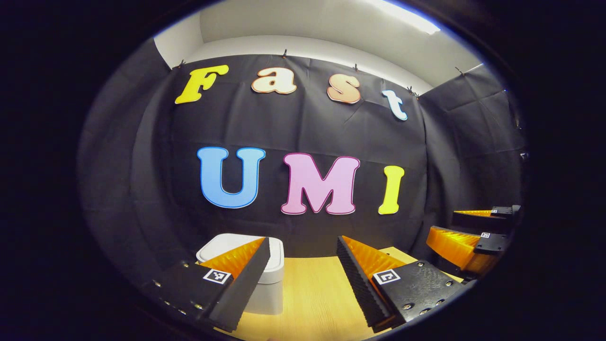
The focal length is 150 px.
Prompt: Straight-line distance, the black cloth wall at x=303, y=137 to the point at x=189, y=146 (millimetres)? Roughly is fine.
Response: approx. 587 mm

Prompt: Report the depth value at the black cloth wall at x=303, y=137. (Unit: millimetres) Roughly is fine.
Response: approx. 678 mm

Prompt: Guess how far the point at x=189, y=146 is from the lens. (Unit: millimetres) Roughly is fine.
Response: approx. 598 mm

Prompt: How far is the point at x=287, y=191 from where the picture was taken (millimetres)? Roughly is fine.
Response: approx. 669 mm

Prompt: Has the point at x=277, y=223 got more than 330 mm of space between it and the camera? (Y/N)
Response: Y

